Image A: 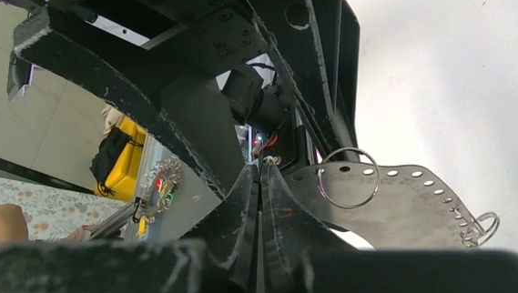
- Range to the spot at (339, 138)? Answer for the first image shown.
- ~15.5cm
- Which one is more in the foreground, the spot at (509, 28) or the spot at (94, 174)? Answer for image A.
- The spot at (509, 28)
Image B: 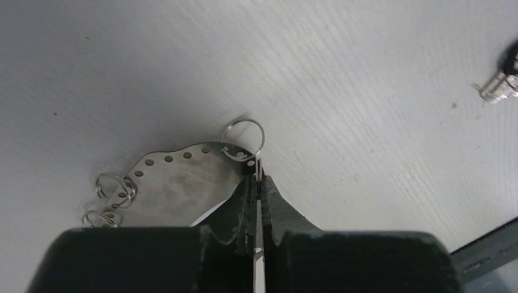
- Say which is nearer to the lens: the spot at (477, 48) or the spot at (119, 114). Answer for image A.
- The spot at (477, 48)
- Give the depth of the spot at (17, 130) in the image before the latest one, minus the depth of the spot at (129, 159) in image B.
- 237.8cm
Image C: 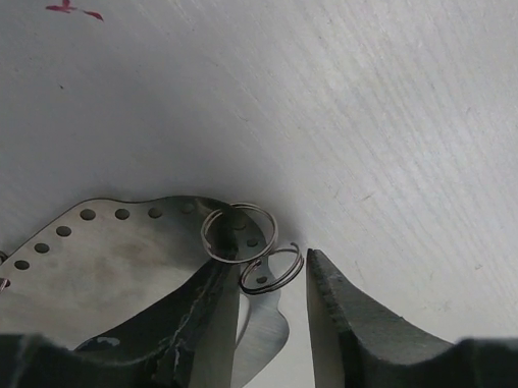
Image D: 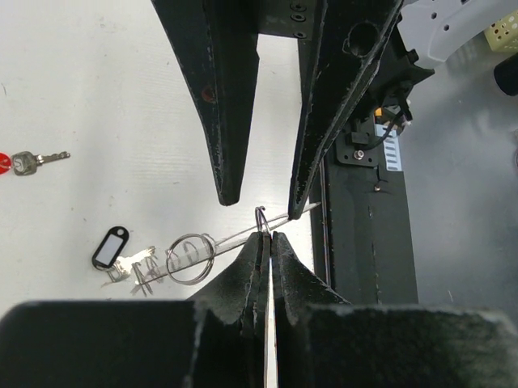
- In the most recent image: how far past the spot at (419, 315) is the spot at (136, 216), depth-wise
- ~35.5cm
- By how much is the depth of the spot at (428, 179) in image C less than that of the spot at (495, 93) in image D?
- 48.8cm
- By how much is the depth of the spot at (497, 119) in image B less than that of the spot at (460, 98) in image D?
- 41.4cm
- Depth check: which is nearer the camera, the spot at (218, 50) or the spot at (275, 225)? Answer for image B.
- The spot at (275, 225)
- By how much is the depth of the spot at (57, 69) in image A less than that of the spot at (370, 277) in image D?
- 31.3cm
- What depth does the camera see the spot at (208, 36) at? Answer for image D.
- ~10.6cm
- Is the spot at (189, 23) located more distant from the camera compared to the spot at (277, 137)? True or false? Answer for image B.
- False
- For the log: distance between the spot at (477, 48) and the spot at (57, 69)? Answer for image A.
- ~43.6cm
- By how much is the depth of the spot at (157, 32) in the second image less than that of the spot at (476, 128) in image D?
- 48.8cm
